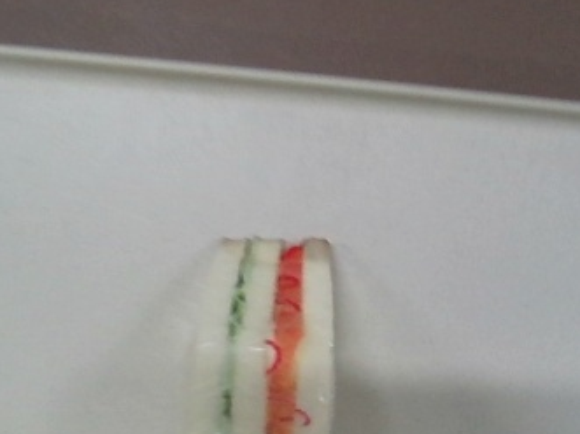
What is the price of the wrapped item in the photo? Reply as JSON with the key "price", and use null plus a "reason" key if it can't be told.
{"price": null, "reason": "The photo doesn't show a price."}
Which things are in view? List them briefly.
A layered sandwich-like item, a white tray-like surface, a brownish background
The spot at pixel (23, 83) further away than the sandwich seen at (253, 413)? (Y/N)
Y
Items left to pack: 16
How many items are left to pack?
16 items
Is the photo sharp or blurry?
Somewhat blurry
